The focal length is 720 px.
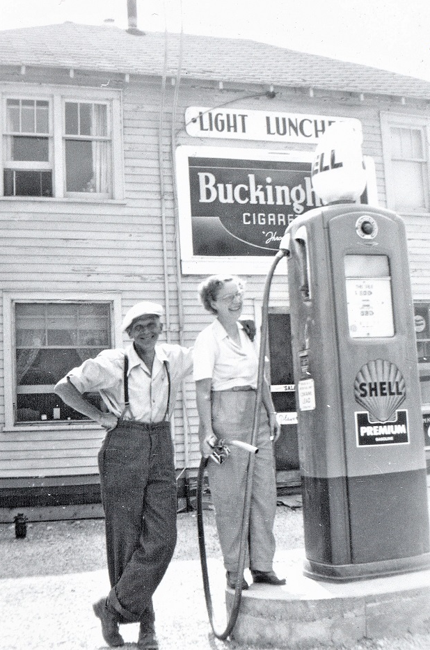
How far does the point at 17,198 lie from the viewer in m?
8.26

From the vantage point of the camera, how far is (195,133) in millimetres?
8857

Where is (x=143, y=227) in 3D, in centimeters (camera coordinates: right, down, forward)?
(-85, -116, 860)

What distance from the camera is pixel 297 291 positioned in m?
3.91

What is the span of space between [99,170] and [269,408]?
5712 mm

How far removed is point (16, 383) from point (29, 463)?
0.89 meters

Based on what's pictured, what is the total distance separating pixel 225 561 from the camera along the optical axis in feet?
11.9

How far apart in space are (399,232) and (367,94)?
6162mm

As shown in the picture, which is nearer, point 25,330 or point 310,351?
point 310,351

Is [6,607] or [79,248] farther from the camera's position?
[79,248]

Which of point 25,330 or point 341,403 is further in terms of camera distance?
point 25,330

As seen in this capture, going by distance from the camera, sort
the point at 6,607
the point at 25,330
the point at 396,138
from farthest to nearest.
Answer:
the point at 396,138 → the point at 25,330 → the point at 6,607

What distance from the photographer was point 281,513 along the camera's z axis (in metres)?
7.69

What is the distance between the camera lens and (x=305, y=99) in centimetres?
929

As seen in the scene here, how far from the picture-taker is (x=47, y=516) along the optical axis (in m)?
7.94

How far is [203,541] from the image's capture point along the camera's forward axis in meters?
3.73

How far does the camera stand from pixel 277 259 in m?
3.79

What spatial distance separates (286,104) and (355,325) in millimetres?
6139

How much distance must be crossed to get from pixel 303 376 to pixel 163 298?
16.0 ft

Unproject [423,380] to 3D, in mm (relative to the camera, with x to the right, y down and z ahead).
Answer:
(2730, 725, 9462)

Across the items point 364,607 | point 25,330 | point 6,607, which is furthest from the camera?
point 25,330

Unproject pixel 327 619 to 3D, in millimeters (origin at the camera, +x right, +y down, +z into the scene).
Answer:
(519, 1361, 3342)

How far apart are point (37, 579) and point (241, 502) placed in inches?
99.5
